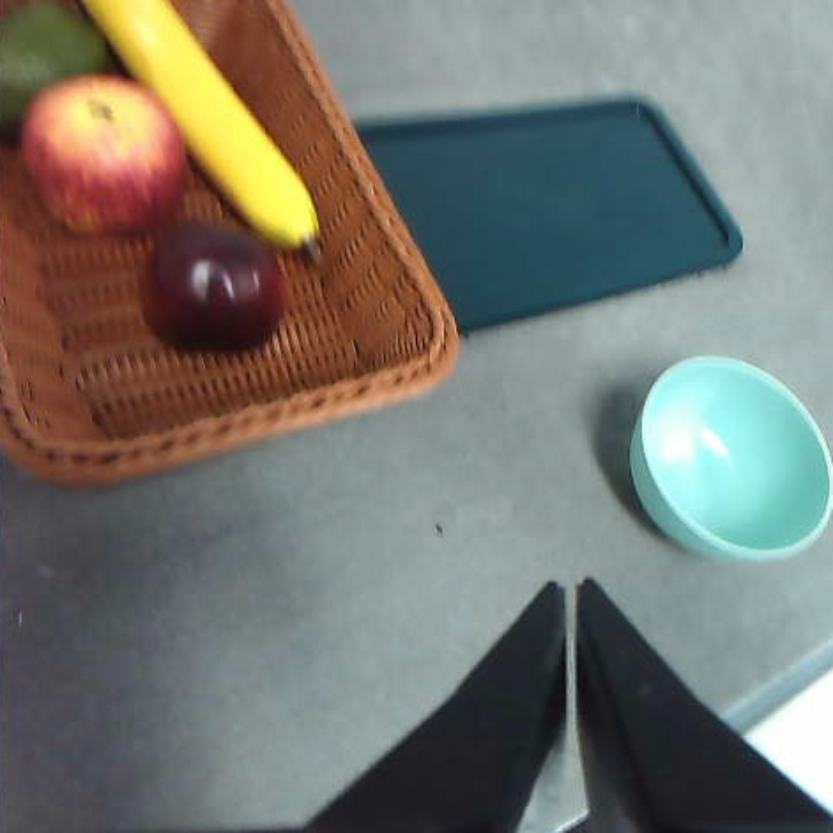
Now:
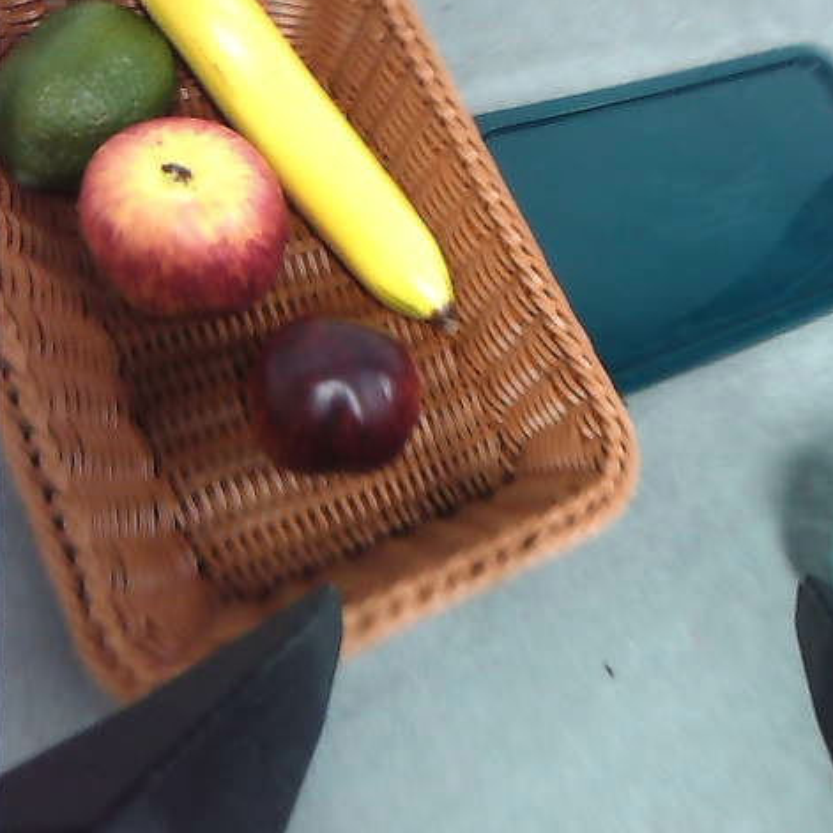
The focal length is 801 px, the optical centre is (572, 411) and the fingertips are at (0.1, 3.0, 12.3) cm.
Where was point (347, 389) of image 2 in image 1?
[221, 269]
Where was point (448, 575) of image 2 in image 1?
[292, 405]
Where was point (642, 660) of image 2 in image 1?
[468, 524]
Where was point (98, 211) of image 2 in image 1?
[36, 132]
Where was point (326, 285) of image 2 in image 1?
[216, 223]
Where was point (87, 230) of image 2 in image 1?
[27, 149]
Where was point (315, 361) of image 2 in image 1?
[197, 245]
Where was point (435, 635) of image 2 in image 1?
[290, 491]
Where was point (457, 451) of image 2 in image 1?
[319, 354]
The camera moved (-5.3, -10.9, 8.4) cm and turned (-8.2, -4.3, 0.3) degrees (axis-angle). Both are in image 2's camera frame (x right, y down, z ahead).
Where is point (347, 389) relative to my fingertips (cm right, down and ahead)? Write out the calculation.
Same point in image 1: (221, 269)
Lens distortion: small
Corrected for the turn = (221, 269) rotated by (8.2, 4.3, -0.3) degrees = (278, 155)
Shift in y = 155 - 389 = -234 px
Pixels from centre = 155 - 411 = -256 px
Depth = (focal length * move down - pixels from centre * move ahead) / shift = (801 * (-10.9) - (-256) * 8.4) / (-234) = (-8730.9 - (-2150.4)) / (-234) = -6580.5 / (-234) = 28.1 cm
Right of the camera = (x - centre x) * depth / focal length = (347 - 572) * 28.1 / 801 = -7.9 cm
Down from the camera = (y - centre y) * depth / focal length = (389 - 411) * 28.1 / 801 = -0.8 cm
Offset = (right, down, depth) - fingertips = (-7.9, -0.8, 28.1) - (0.1, 3.0, 12.3) = (-8.0, -3.8, 15.8) cm
Is that point where the fingertips would close? no
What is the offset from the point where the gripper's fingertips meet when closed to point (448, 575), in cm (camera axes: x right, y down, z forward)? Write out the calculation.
Same point in image 1: (292, 405)
Lens distortion: small
Corrected for the turn = (292, 405) rotated by (8.2, 4.3, -0.3) degrees = (355, 292)
Shift in y = 292 - 575 = -283 px
Pixels from centre = 292 - 411 = -119 px
Depth = (focal length * move down - pixels from centre * move ahead) / shift = (801 * (-10.9) - (-119) * 8.4) / (-283) = (-8730.9 - (-999.6)) / (-283) = -7731.3 / (-283) = 27.3 cm
Right of the camera = (x - centre x) * depth / focal length = (448 - 572) * 27.3 / 801 = -4.2 cm
Down from the camera = (y - centre y) * depth / focal length = (575 - 411) * 27.3 / 801 = 5.6 cm
Offset = (right, down, depth) - fingertips = (-4.2, 5.6, 27.3) - (0.1, 3.0, 12.3) = (-4.3, 2.6, 15.0) cm
Is that point where the fingertips would close? no
